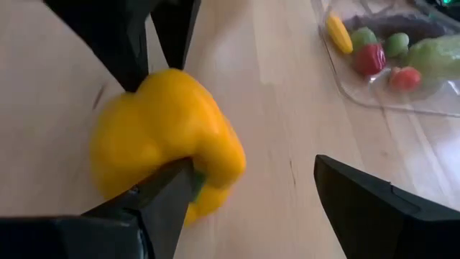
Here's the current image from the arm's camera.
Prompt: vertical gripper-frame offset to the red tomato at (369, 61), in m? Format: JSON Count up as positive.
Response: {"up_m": 0.037}

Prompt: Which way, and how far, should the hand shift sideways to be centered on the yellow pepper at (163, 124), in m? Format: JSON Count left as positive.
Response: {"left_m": 0.038}

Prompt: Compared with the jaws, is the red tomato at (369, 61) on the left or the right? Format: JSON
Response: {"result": "right"}

